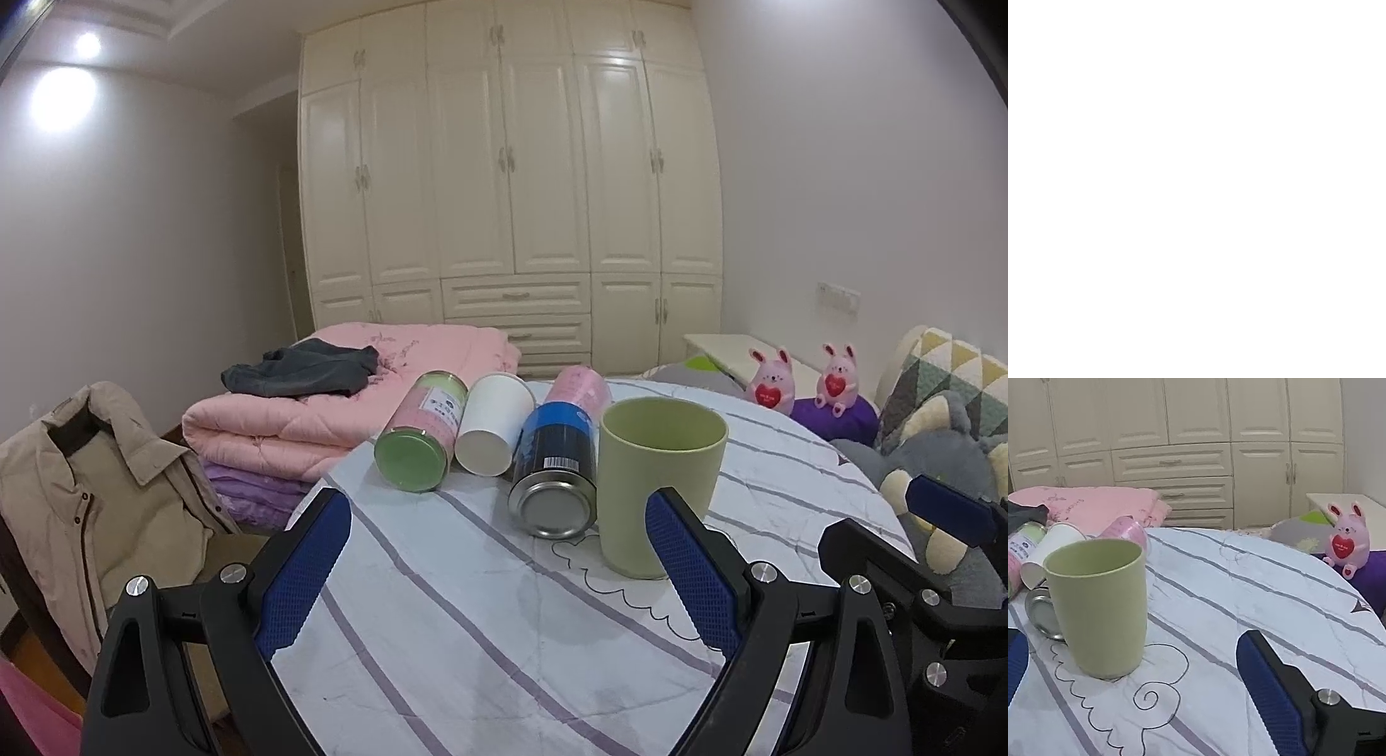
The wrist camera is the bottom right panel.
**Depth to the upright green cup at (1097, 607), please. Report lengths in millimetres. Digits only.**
211

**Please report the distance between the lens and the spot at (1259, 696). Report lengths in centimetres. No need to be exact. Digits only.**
10

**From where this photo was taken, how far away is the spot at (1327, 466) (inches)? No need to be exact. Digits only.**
78

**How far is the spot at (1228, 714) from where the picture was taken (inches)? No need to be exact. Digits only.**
8

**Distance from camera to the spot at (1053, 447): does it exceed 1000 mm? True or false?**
True

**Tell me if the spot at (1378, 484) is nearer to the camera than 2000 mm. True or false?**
True

